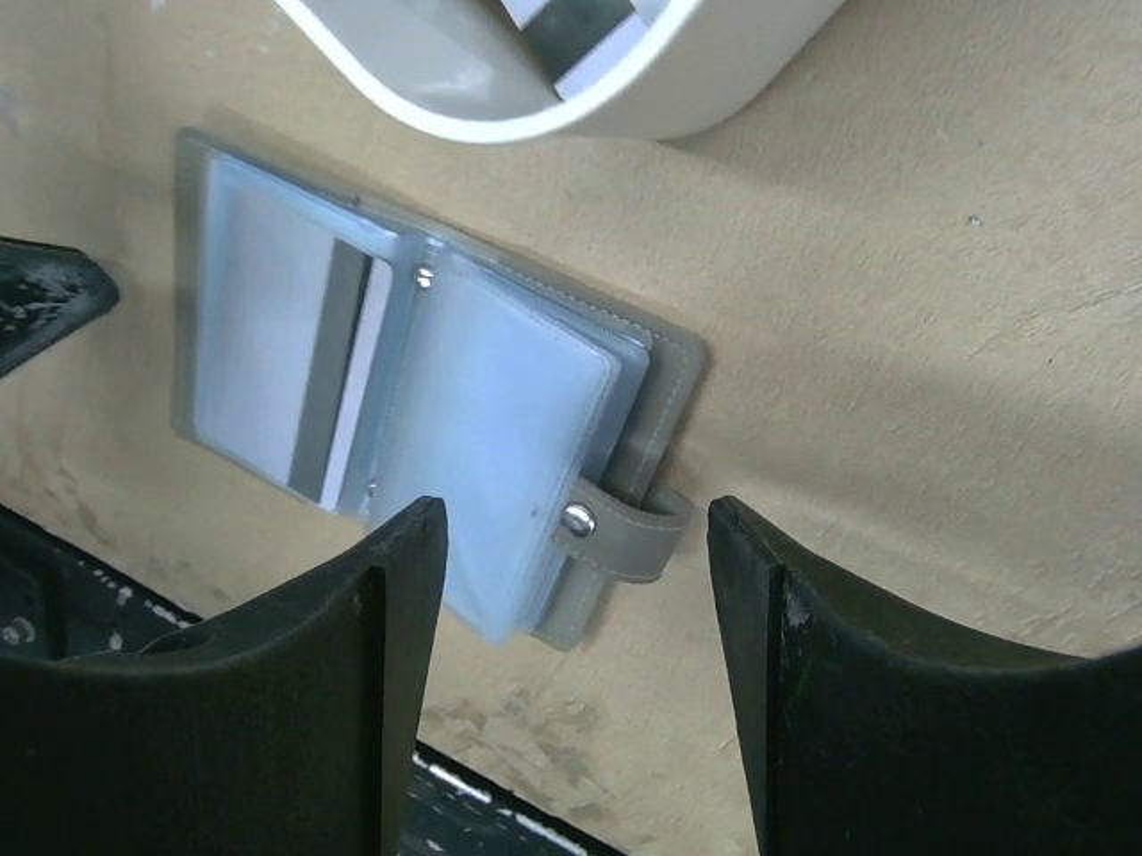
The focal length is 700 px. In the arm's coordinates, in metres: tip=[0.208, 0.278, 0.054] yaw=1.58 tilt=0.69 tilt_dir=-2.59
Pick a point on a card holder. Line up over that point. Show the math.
Card holder: at (379, 361)
Going straight down, the gripper lands at: (632, 460)
Error right in the picture ≈ -0.070 m
Error up in the picture ≈ 0.023 m
Picture right, in the arm's axes = (cos(yaw), sin(yaw)) = (cos(1.58), sin(1.58)) = (-0.009, 1.000)
Picture up, in the arm's axes = (-sin(yaw), cos(yaw)) = (-1.000, -0.009)
Move = error right × picture right + error up × picture up = -0.070 × (-0.009, 1.000) + 0.023 × (-1.000, -0.009) = (-0.022, -0.070) m
Target = tip + move = (0.208, 0.278) + (-0.022, -0.070) = (0.186, 0.208) m
Length of the move = √((-0.022)² + (-0.070)²) = 0.073 m
Lined up to begin with (within 0.02 m)? 0.073 ≥ 0.02, so no
